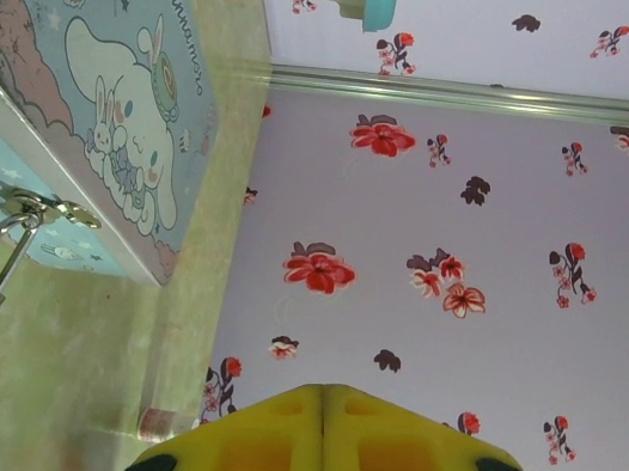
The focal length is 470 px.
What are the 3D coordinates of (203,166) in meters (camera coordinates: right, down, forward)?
(-0.071, -0.044, 0.302)

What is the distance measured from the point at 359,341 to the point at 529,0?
0.573 metres

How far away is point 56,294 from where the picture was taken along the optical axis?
11.36 inches

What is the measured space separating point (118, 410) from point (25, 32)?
1.122 ft

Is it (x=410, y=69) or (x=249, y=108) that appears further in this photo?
(x=410, y=69)

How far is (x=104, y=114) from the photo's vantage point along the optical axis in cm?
18.0

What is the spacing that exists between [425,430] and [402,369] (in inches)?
27.61

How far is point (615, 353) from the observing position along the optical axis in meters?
0.737

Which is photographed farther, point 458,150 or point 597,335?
point 458,150

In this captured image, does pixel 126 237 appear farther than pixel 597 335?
No

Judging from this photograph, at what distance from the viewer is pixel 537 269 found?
0.783 metres

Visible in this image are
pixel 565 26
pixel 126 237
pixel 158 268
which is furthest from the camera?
pixel 565 26

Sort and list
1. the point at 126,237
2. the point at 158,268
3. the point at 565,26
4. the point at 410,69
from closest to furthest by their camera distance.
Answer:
the point at 126,237
the point at 158,268
the point at 565,26
the point at 410,69

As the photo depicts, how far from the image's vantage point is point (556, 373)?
2.397 feet

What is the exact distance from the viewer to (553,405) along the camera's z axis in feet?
2.348

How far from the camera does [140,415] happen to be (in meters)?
0.441

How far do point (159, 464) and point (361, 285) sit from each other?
727mm

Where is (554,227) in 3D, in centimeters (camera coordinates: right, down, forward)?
(41.4, -1.4, 80.5)

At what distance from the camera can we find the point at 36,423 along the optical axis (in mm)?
283

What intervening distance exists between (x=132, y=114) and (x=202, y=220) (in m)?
0.363

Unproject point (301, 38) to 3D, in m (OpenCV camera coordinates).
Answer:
(-0.022, -0.341, 0.810)

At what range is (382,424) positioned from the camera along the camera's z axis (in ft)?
0.237

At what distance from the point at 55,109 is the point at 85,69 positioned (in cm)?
2.2
